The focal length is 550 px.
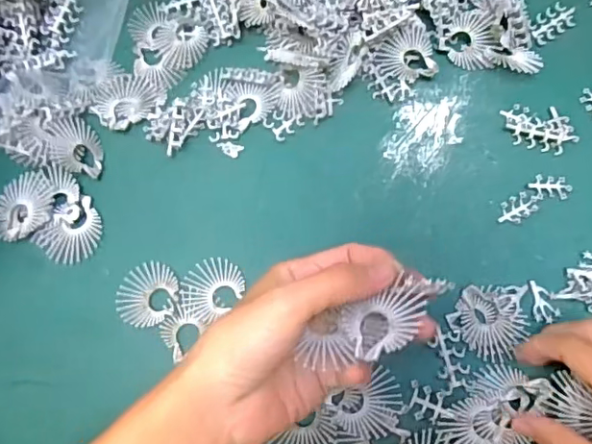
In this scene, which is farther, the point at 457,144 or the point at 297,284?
the point at 457,144

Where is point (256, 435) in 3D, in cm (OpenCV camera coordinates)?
(-1.8, 9.8, 25.8)

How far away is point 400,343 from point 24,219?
26.4cm

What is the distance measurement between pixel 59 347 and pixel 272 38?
0.254m

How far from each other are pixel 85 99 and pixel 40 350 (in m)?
0.172

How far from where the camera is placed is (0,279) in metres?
0.372

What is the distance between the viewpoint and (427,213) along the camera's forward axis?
35.8cm

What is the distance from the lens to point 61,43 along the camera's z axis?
41.2 cm

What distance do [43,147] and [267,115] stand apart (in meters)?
0.147

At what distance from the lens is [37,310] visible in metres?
0.367

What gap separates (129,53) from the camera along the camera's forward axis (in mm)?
409

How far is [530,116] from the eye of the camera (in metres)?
0.363

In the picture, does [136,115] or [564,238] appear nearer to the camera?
[564,238]

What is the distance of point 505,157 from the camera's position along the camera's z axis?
0.360m

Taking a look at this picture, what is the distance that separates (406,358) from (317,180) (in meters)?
0.131

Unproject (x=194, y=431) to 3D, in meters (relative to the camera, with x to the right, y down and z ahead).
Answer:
(-0.044, 0.091, 0.248)

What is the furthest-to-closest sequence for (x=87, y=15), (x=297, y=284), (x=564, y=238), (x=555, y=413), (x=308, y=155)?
(x=87, y=15) → (x=308, y=155) → (x=564, y=238) → (x=555, y=413) → (x=297, y=284)

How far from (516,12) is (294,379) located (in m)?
0.285

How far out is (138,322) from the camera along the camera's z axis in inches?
13.87

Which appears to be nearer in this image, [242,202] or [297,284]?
[297,284]

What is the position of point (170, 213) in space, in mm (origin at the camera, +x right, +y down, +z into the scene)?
(-84, -6, 379)

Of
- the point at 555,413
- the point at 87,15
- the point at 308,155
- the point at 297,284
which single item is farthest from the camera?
the point at 87,15

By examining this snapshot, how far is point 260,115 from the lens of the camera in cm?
38.2
